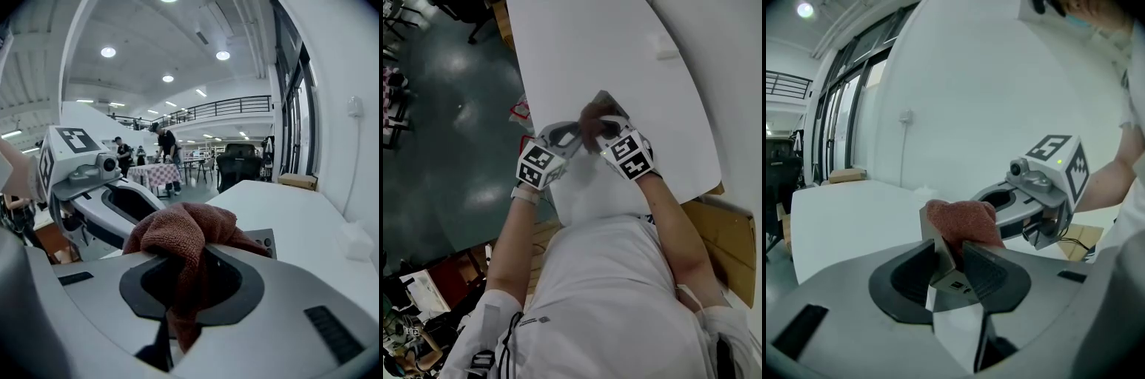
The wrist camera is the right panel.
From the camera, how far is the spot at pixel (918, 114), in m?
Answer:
0.636 meters
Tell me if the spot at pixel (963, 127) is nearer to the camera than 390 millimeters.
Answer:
No
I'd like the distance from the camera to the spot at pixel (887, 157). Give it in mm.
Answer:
749 millimeters
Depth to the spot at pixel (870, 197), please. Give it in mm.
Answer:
458 millimeters
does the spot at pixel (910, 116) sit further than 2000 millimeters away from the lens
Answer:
No
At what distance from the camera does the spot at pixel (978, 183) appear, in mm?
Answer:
614 millimeters
